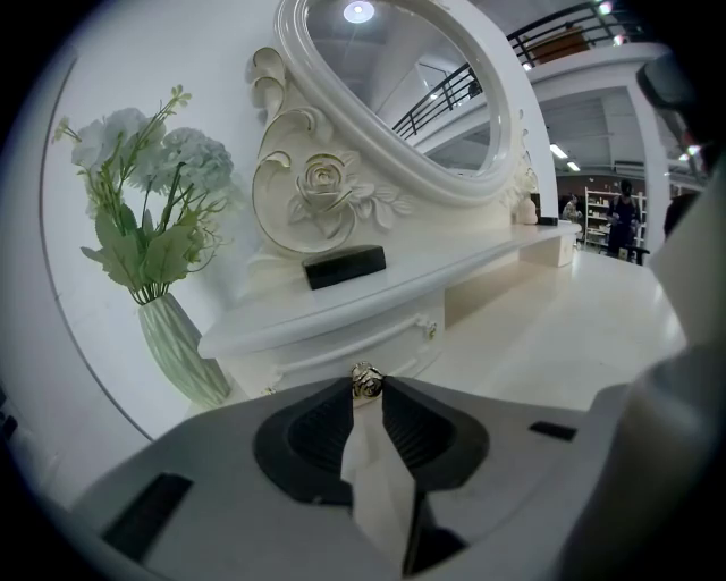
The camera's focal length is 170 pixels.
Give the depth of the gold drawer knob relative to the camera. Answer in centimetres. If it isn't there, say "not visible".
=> About 10.1 cm.
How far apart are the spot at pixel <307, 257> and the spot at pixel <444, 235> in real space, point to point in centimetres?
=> approx 21.7 cm
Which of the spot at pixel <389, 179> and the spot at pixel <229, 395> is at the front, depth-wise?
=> The spot at pixel <229, 395> is the nearer one.
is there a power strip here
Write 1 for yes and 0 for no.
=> 0
